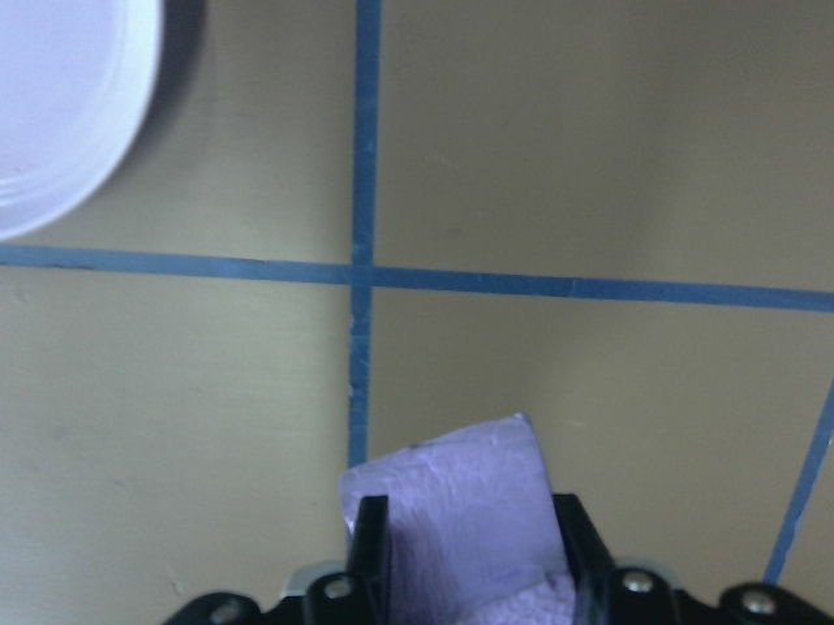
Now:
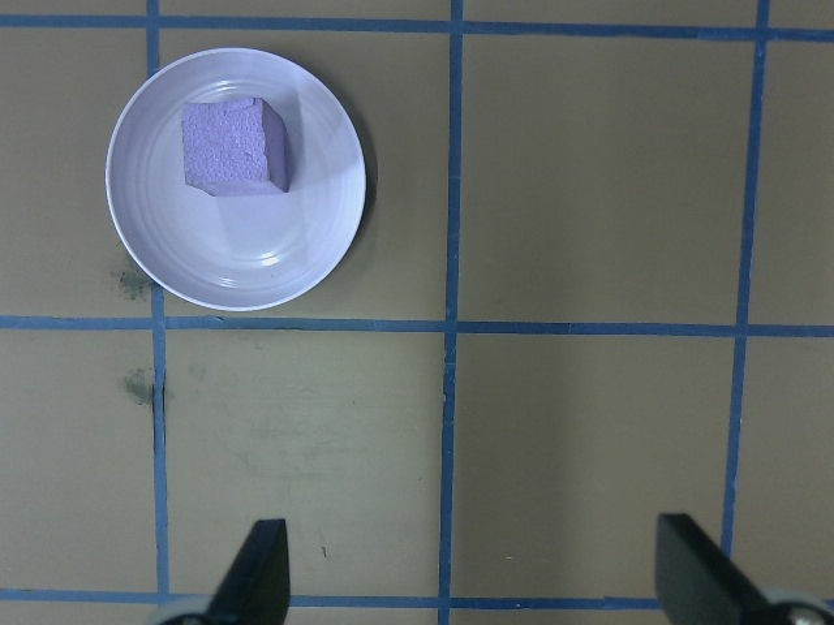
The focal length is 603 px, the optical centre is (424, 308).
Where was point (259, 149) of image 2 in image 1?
out of view
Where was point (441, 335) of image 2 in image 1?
[344, 289]
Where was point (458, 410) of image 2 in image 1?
[373, 411]
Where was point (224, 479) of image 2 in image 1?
[0, 497]
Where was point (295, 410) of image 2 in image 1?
[97, 402]
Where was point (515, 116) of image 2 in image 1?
out of view
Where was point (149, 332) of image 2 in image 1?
out of view
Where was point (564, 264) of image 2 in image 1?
[578, 171]
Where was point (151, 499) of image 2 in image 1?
out of view
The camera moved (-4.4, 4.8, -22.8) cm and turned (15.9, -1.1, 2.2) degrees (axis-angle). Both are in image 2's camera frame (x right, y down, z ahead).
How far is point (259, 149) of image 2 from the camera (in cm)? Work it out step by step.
Match in image 1: out of view, so can't triangulate
Depth ≈ 42.1 cm
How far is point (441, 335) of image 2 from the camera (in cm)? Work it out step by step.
Match in image 1: (344, 289)
Lens distortion: small
Corrected for the turn = (344, 289) rotated by (-15.9, 1.1, -2.2) degrees = (356, 462)
Parallax in y = 462 − 335 = 127 px
Pixels from centre = 462 − 308 = 154 px
Depth = (focal length × move down − pixels from centre × move ahead) ÷ parallax = (603 × 4.8 − 154 × (-22.8)) ÷ 127 = (2894.4 − (-3511.2)) ÷ 127 = 6405.6 ÷ 127 = 50.4 cm
